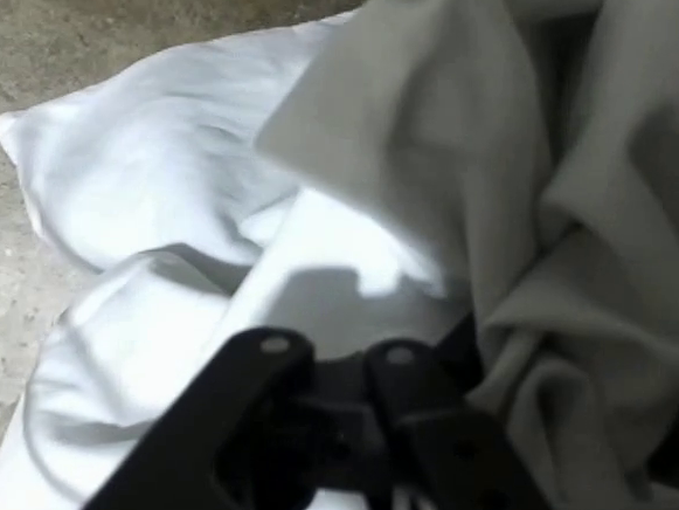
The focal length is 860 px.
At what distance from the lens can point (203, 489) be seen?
9.5cm

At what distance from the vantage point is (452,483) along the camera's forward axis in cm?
9.0

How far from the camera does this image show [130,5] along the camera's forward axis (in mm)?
744

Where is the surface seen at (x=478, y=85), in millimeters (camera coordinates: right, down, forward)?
(21, -25, 125)

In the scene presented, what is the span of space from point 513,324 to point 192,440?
4.7 centimetres

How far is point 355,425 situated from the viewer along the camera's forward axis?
11.6 centimetres

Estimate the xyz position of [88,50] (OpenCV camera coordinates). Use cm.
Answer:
(-21.6, -17.6, 73.9)

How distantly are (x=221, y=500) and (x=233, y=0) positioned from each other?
724 mm

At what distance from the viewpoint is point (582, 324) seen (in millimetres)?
118

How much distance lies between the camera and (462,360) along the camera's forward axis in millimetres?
124

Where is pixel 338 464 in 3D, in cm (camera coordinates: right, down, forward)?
(0.0, 2.8, 11.7)

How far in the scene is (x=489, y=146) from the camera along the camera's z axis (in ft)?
0.411

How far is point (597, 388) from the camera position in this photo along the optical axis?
0.120m

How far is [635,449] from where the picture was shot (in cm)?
11.9

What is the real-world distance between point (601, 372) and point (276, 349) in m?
0.046
